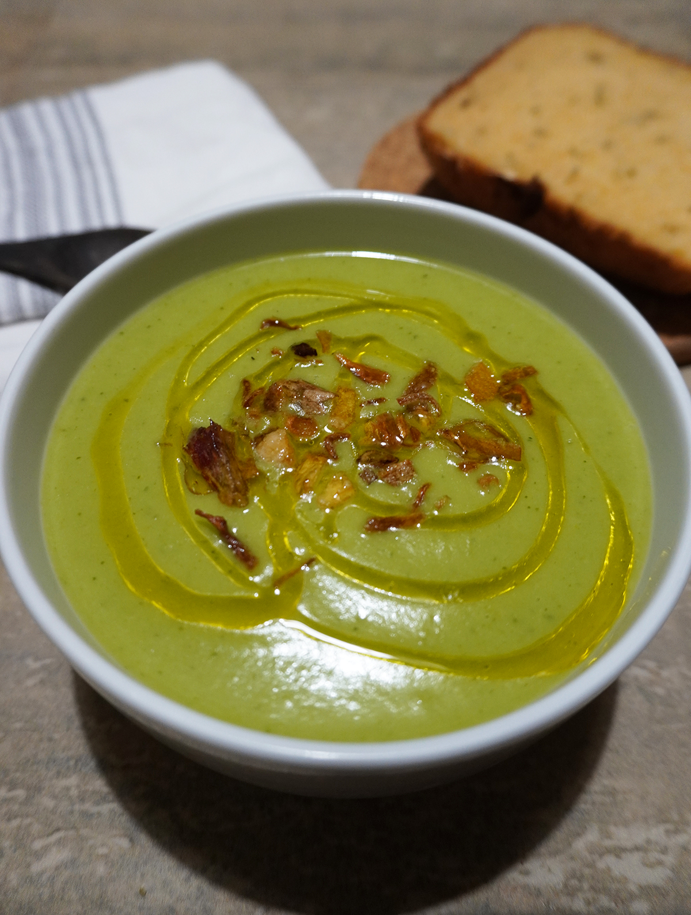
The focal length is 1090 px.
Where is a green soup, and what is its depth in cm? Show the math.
Position in the image: (348, 499)
Opposite edges: (46, 485), (650, 508)
Apparent span = √((650 - 46)² + (508 - 485)²) = 604 px
Physical span ≈ 13.1 cm
Depth = focal length · physical span / apparent span = 1090 · 13.1 / 604 = 23.6 cm
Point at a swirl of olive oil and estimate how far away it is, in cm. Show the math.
Position in the image: (289, 511)
Opposite edges: (95, 435), (629, 574)
Apparent span = √((629 - 95)² + (574 - 435)²) = 552 px
Physical span ≈ 11.6 cm
Depth = focal length · physical span / apparent span = 1090 · 11.6 / 552 = 22.9 cm
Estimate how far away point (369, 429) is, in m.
0.245
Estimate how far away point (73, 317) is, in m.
0.251
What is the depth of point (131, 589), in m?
0.224
